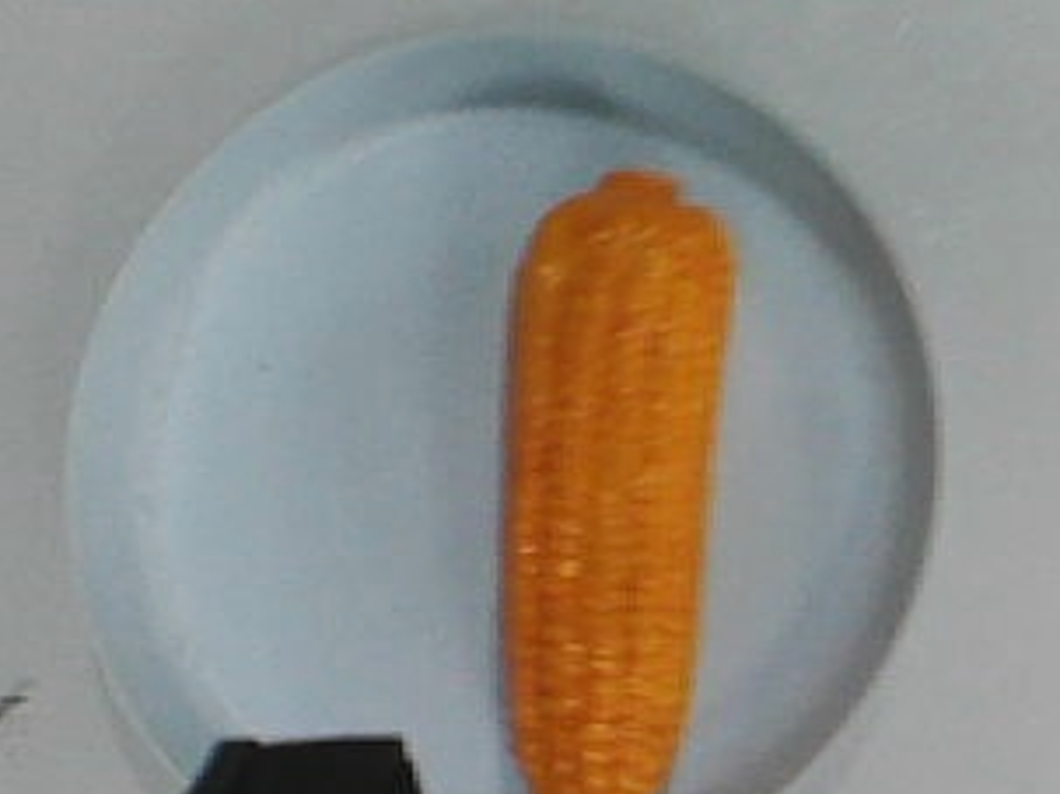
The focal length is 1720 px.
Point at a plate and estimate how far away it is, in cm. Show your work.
Location: (288, 390)
Edge pixels: (138, 249), (870, 675)
Size in the image = sqrt((870 - 138)^2 + (675 - 249)^2) = 847 px
True size ≈ 18.6 cm
Distance = focal length * true size / size in the image = 1720 * 18.6 / 847 = 37.8 cm
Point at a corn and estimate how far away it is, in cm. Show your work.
Location: (624, 271)
Edge pixels: (508, 502), (703, 522)
Size in the image = sqrt((703 - 508)^2 + (522 - 502)^2) = 196 px
True size ≈ 3.9 cm
Distance = focal length * true size / size in the image = 1720 * 3.9 / 196 = 34.2 cm
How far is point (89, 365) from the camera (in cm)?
37.2
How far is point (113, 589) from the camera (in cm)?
37.1
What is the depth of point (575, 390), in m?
0.34
